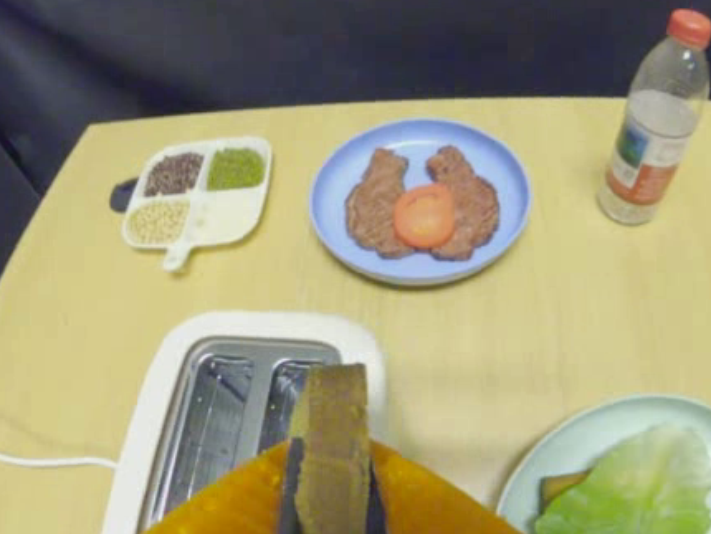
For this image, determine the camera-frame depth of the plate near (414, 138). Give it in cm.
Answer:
~54.6 cm.
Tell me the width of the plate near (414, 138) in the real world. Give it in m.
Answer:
~0.204 m.
